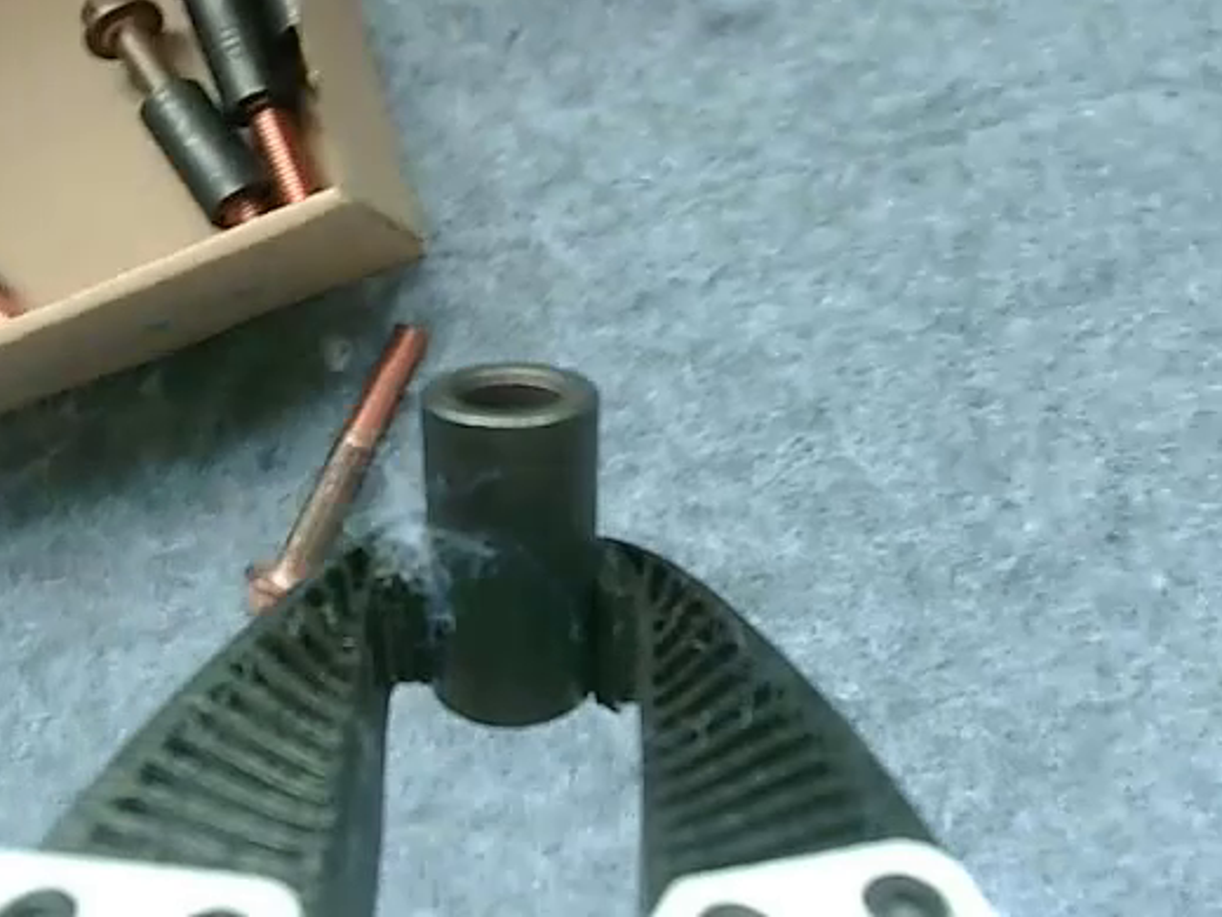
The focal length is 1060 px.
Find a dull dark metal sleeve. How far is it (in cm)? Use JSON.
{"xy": [511, 429], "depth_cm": 9.8}
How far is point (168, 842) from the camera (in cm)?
7.9
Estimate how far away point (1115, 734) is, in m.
0.221
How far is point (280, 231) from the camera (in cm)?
21.3
